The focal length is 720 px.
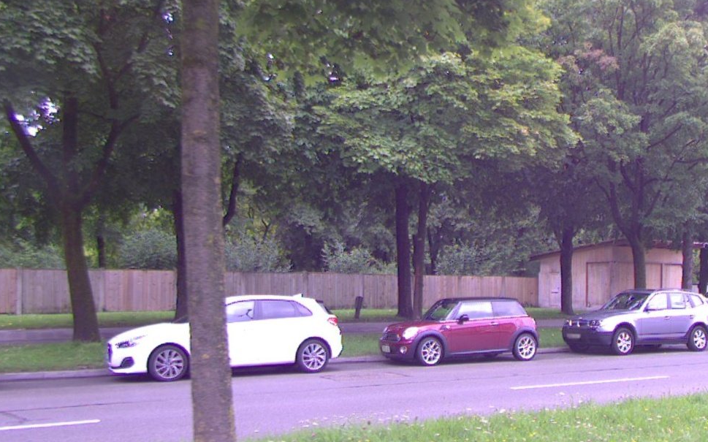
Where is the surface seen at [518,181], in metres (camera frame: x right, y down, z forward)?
(6.54, -1.53, 28.12)

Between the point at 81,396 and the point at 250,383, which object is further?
the point at 250,383

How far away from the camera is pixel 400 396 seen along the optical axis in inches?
386

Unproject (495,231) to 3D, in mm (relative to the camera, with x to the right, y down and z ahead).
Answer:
(9022, 592, 45082)

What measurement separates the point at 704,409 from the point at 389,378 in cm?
566

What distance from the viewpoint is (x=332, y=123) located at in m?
17.6

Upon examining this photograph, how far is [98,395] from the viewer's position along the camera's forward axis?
1040 centimetres

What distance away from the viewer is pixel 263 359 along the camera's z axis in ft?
44.7

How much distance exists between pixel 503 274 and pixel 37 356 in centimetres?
3115

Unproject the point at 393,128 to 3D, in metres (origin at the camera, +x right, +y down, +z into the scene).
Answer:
(1.20, -2.54, 21.00)

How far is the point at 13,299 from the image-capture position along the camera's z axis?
103 feet

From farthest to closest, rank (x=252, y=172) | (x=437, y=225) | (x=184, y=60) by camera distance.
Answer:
(x=437, y=225) > (x=252, y=172) > (x=184, y=60)

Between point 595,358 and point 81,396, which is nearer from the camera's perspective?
point 81,396

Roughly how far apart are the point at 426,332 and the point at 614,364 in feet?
13.0

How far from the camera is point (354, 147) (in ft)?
58.6

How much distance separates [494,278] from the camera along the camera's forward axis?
4160 centimetres

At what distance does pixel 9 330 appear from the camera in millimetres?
19760

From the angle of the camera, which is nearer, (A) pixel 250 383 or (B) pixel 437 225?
(A) pixel 250 383

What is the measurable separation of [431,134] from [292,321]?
5542 millimetres

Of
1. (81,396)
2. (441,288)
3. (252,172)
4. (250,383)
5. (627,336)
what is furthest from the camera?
(441,288)

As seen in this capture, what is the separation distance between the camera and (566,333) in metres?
17.8

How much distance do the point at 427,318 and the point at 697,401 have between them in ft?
26.3

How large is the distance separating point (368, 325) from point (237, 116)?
10.1 m
